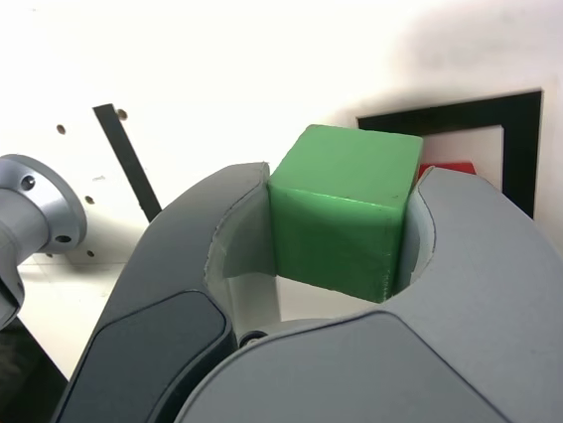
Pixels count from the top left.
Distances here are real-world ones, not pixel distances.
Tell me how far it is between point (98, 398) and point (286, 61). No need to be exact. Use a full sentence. A straight line from point (98, 398) to point (286, 61) would be 21 cm long.
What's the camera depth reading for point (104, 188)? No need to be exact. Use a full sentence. From where the picture was taken, point (104, 188) is about 33 cm away.
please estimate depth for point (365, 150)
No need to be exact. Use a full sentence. The z-distance from the camera to point (365, 150) is 12 cm.
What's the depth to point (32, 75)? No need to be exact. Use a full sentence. Looking through the camera, point (32, 75) is about 28 cm away.
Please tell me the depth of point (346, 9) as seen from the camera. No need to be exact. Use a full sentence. In this image, the depth of point (346, 9) is roughly 21 cm.
